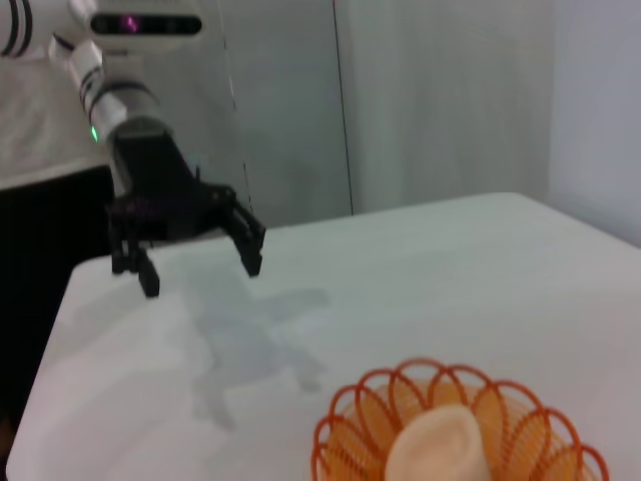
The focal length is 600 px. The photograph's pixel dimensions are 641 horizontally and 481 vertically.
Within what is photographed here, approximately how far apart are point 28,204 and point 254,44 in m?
1.041

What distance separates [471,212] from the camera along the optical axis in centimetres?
82.9

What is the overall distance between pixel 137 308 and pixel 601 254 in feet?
1.640

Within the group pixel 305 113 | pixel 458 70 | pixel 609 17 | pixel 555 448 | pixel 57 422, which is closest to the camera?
pixel 555 448

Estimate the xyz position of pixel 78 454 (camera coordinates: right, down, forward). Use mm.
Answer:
(-170, 145, 419)

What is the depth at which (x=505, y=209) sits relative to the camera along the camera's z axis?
2.718ft

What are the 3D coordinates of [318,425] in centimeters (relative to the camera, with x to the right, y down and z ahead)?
(-0.5, 10.2, 33.7)

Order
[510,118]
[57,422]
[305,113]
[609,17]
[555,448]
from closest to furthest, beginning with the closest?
[555,448], [57,422], [609,17], [510,118], [305,113]

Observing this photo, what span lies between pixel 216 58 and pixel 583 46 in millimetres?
1277

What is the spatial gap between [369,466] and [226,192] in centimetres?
20.2

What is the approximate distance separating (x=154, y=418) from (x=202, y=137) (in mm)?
1492

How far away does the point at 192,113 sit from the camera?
1817 mm

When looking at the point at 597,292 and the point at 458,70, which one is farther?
the point at 458,70

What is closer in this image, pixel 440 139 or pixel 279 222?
pixel 440 139

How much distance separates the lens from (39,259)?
1044 mm

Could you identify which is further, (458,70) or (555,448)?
(458,70)

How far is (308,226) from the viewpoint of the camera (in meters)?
0.819

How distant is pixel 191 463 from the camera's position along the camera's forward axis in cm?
40.2

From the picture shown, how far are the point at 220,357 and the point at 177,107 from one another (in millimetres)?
1408

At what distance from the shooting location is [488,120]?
103.5 cm

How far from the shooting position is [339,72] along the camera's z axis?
1.958 meters

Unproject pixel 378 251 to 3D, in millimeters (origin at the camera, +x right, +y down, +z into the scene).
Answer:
(61, 11, 723)

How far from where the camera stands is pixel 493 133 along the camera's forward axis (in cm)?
102.6
